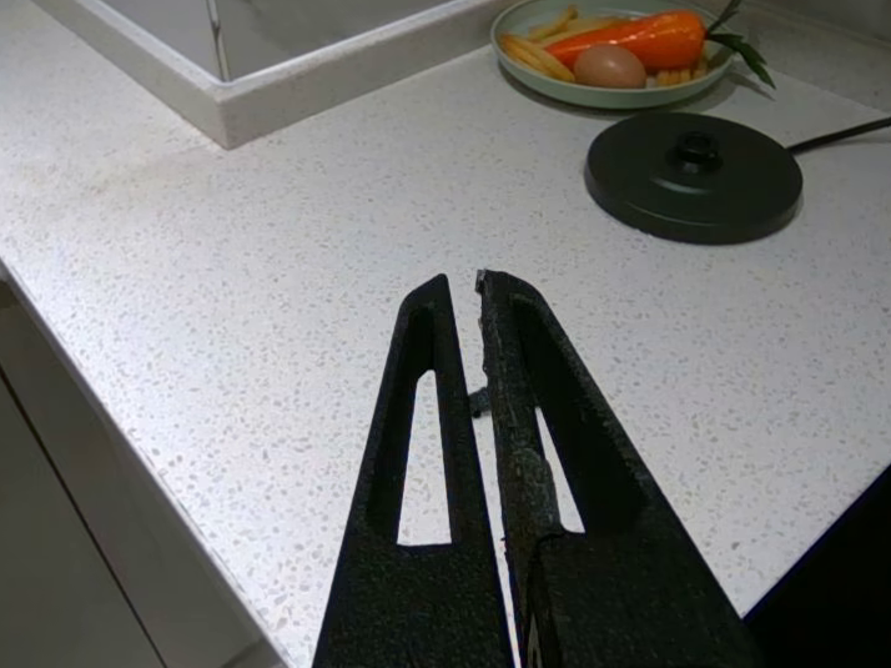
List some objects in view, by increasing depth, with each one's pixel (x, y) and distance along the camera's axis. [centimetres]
brown egg: [599, 65]; 61.9 cm
orange carrot: [673, 39]; 62.9 cm

